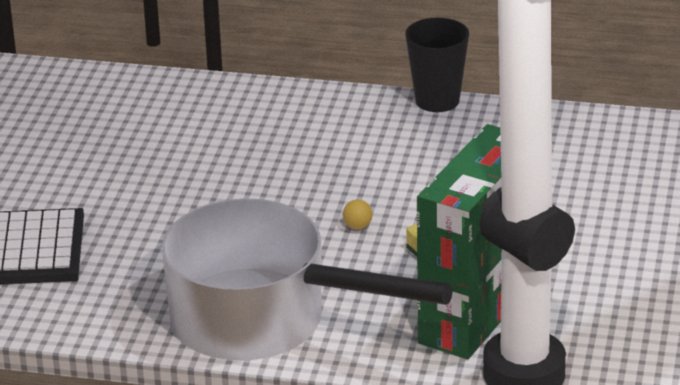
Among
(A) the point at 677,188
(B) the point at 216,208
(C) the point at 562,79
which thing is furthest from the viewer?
(C) the point at 562,79

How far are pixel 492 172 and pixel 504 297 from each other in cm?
13.6

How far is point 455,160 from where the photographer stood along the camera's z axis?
97.95 inches

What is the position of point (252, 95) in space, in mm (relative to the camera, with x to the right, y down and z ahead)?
(-110, -121, 2973)

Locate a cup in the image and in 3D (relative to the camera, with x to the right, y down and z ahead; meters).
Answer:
[437, 62], at (0.118, -0.158, 2.878)

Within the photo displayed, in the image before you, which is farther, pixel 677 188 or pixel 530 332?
pixel 677 188

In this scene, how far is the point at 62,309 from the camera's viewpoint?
8.559 feet

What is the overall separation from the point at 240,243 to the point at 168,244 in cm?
10.5

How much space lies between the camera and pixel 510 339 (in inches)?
95.99

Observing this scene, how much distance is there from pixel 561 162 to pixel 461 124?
0.15 meters

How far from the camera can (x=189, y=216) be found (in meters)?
2.59

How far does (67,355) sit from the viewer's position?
8.334 feet

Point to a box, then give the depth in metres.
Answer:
(460, 249), 2.440 metres

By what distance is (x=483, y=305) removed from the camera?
8.232 feet

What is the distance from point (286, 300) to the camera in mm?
2497

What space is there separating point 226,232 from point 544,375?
41.0 cm

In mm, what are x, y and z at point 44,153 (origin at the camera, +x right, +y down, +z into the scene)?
(-357, -47, 2874)

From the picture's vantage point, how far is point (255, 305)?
248.3 cm

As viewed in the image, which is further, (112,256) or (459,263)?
(112,256)
